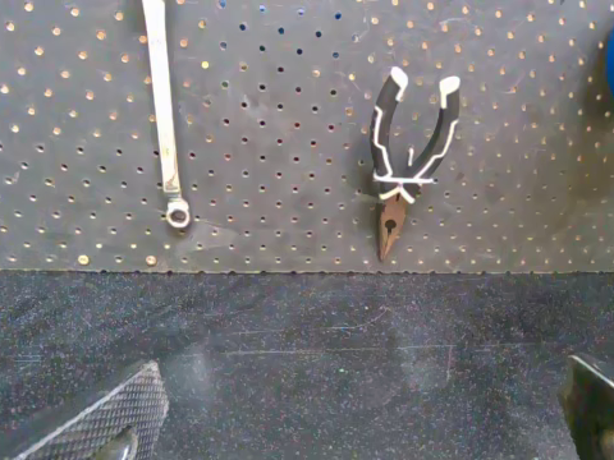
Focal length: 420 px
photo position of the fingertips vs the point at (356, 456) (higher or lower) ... Higher.
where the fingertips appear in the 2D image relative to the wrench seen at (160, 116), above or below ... Below.
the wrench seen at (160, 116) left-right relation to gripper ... Left.
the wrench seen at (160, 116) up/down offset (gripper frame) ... Up: 0.015m.
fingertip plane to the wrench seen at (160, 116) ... 0.221m.
